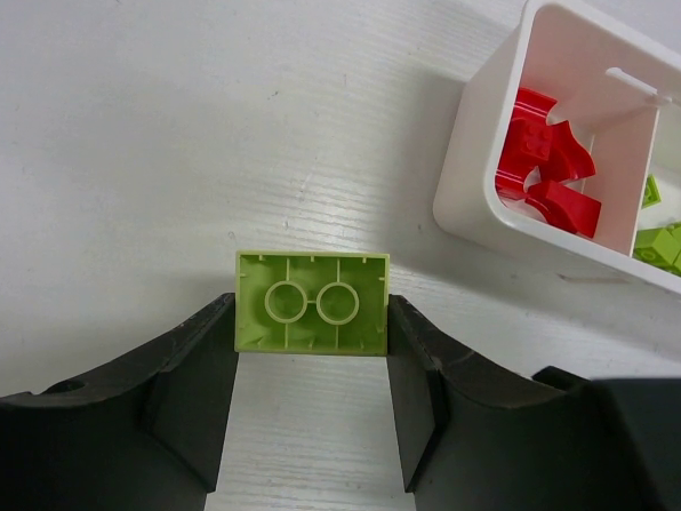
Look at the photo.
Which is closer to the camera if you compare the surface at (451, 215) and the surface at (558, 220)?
surface at (451, 215)
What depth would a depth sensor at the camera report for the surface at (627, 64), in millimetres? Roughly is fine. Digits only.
191
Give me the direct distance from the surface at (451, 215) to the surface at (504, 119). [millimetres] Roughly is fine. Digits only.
47
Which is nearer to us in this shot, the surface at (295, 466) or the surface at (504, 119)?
surface at (504, 119)
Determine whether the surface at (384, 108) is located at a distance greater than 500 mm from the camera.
No
